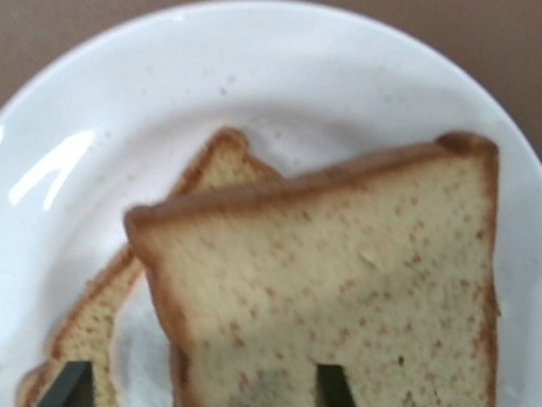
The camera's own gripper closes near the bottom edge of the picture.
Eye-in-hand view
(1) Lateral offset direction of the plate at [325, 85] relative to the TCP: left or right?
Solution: right
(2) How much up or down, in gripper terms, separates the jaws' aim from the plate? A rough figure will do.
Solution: up 3 inches
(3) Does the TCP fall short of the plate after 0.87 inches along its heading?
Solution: yes
